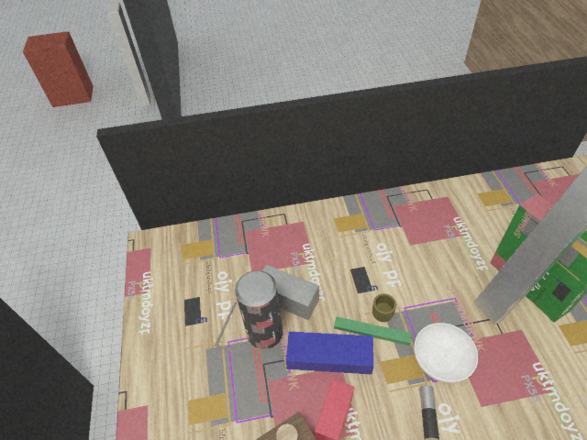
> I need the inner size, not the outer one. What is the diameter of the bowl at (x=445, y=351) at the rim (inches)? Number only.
3
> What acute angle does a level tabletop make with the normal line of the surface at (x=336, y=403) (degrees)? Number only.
90
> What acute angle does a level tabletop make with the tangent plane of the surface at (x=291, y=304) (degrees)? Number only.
89
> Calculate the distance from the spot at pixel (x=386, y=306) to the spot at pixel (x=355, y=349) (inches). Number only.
4
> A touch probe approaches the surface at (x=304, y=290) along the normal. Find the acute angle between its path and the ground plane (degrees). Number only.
90
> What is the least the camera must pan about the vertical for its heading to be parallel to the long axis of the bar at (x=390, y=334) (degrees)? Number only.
72
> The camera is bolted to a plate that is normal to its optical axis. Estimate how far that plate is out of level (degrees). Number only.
40
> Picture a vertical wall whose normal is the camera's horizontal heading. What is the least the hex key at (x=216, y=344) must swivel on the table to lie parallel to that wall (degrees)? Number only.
72
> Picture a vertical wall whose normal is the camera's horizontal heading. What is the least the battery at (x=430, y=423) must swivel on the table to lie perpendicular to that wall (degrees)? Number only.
8
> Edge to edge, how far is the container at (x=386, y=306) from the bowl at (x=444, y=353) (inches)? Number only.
2
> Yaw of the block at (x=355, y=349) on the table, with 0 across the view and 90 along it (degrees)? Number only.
5
